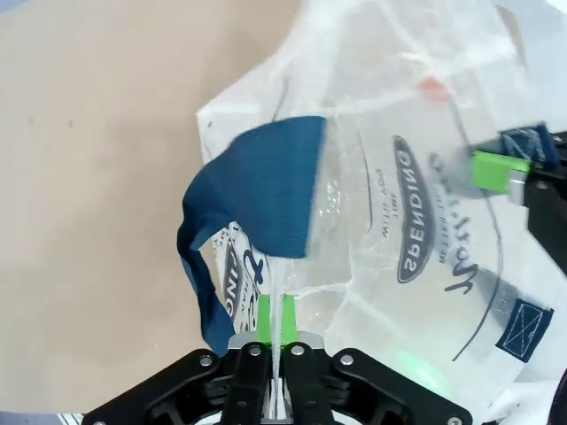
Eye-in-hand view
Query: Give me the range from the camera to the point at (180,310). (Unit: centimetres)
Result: It's 38.7 centimetres away.
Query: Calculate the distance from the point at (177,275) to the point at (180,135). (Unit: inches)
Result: It comes to 6.7 inches.
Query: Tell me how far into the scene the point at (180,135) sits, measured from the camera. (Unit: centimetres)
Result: About 35.7 centimetres from the camera.
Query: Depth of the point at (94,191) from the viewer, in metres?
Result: It's 0.334 metres away.
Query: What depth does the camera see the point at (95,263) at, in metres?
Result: The camera is 0.345 metres from the point at (95,263).
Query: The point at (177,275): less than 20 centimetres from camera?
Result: no
